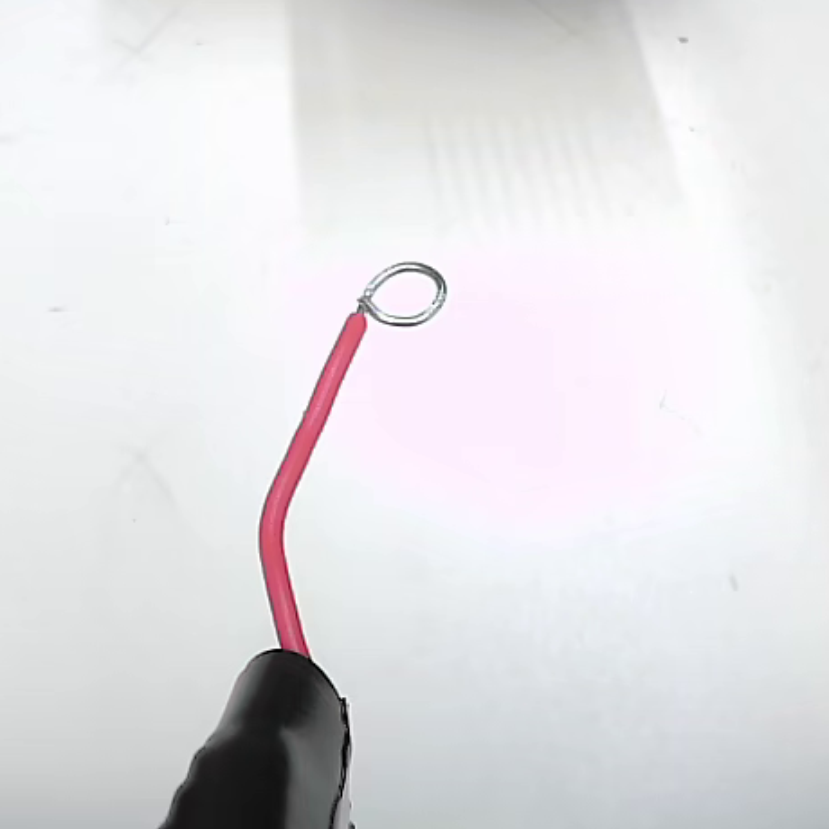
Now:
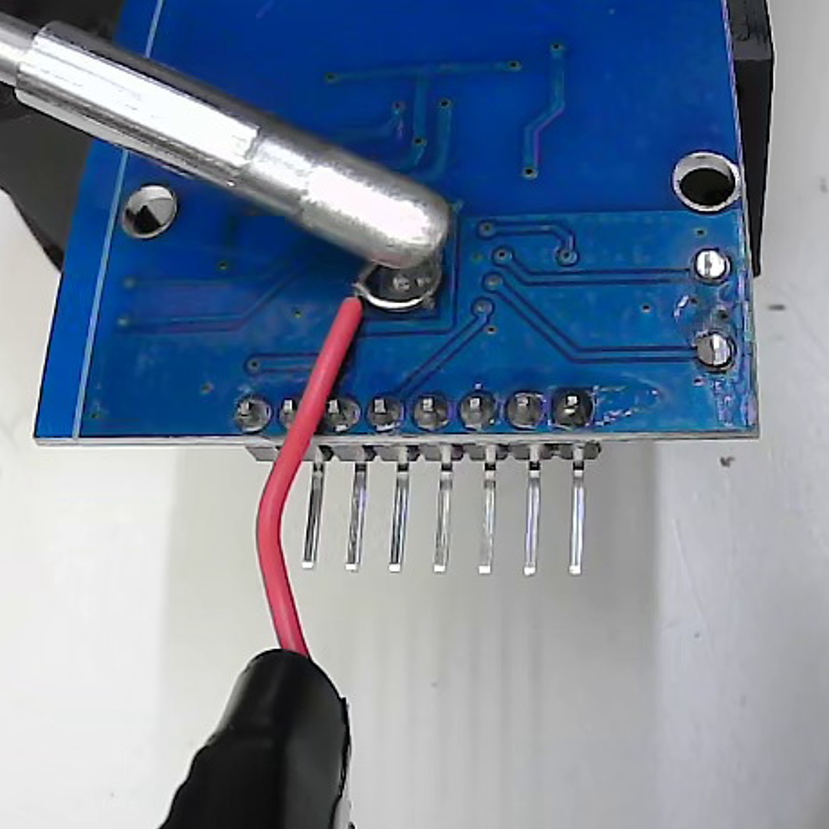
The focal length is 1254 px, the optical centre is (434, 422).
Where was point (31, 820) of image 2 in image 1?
[194, 304]
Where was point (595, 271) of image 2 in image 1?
out of view
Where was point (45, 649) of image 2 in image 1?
[197, 184]
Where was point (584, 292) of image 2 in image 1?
out of view
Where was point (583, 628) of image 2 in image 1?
[612, 132]
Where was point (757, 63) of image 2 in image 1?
out of view
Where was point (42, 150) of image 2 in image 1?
out of view
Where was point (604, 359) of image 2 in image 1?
out of view
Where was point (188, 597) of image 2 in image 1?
[319, 136]
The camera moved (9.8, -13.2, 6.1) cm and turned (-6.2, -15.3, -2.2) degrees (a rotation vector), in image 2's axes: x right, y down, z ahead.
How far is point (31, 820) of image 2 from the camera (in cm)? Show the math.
Match in image 1: (194, 304)
Lens distortion: too large to triangulate
Estimated depth ≈ 21.1 cm
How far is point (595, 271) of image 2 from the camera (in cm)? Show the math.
Match in image 1: out of view, so can't triangulate
Estimated depth ≈ 14.4 cm
